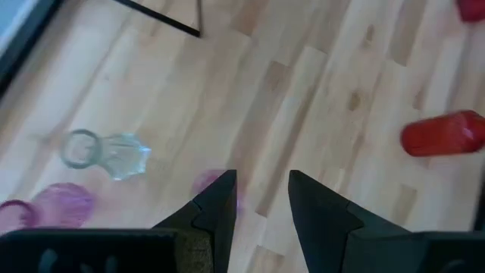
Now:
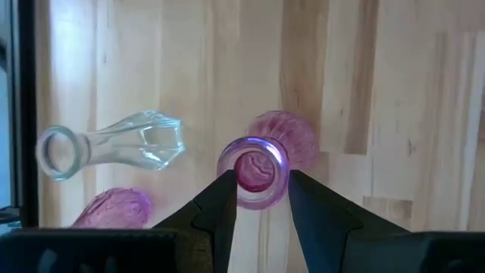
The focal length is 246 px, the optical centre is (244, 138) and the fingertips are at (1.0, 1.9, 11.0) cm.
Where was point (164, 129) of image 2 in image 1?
[138, 151]
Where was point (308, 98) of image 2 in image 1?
[243, 171]
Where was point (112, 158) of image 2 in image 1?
[105, 162]
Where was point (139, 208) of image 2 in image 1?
[87, 206]
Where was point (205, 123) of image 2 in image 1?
[169, 158]
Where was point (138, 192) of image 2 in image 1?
[88, 193]
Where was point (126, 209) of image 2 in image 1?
[78, 204]
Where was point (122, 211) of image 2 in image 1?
[74, 205]
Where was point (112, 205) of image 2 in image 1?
[66, 198]
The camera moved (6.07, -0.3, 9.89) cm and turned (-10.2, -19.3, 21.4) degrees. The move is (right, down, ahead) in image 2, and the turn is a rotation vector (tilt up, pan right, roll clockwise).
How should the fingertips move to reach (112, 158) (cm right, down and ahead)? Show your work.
Match in image 1: (105, 162)
Lens distortion: small
Corrected for the turn = (105, 162) rotated by (10.2, 19.3, -21.4) degrees = (208, 147)
Shift in x = 208 - 112 = 96 px
Pixels from centre = 208 - 244 = -36 px
Depth = (focal length · move right - pixels from centre · move ahead) / shift = (246 · 6.07 - (-36) · 9.89) / 96 = (1493.22 - (-356.04)) / 96 = 1849.26 / 96 = 19.3 cm
Right of the camera = (x - centre x) · depth / focal length = (112 - 244) · 19.3 / 246 = -10.4 cm
Down from the camera = (y - centre y) · depth / focal length = (158 - 138) · 19.3 / 246 = 1.6 cm
Offset = (right, down, depth) - fingertips = (-10.4, 1.6, 19.3) - (1.0, 1.9, 11.0) = (-11.4, -0.3, 8.3) cm
Between the fingers? no
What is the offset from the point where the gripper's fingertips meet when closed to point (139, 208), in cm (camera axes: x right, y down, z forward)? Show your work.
Match in image 1: (87, 206)
Lens distortion: small
Corrected for the turn = (87, 206) rotated by (10.2, 19.3, -21.4) degrees = (210, 186)
Shift in x = 210 - 139 = 71 px
Pixels from centre = 210 - 244 = -34 px
Depth = (focal length · move right - pixels from centre · move ahead) / shift = (246 · 6.07 - (-34) · 9.89) / 71 = (1493.22 - (-336.26)) / 71 = 1829.48 / 71 = 25.8 cm
Right of the camera = (x - centre x) · depth / focal length = (139 - 244) · 25.8 / 246 = -11.0 cm
Down from the camera = (y - centre y) · depth / focal length = (208 - 138) · 25.8 / 246 = 7.3 cm
Offset = (right, down, depth) - fingertips = (-11.0, 7.3, 25.8) - (1.0, 1.9, 11.0) = (-12.0, 5.4, 14.8) cm
Between the fingers? no
